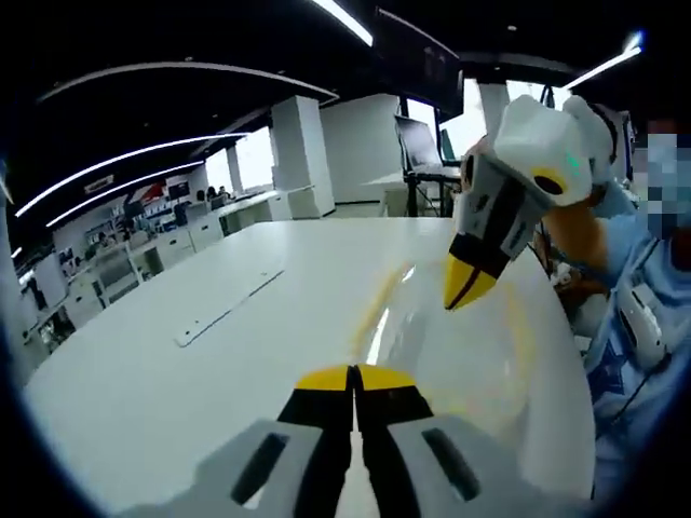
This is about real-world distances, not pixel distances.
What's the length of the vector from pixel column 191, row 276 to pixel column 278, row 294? ~0.386 m
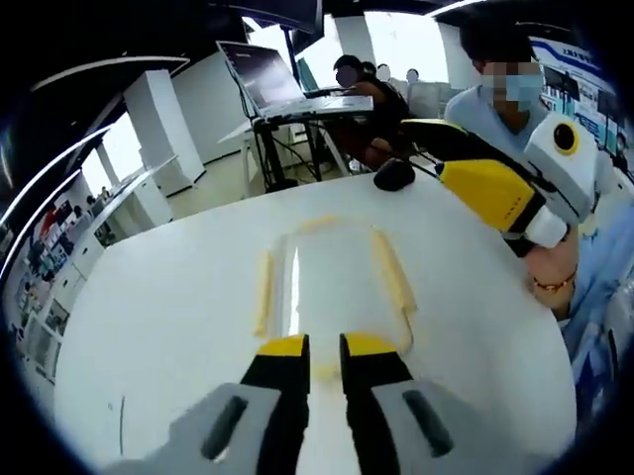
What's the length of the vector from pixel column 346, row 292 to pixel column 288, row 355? ~0.136 m
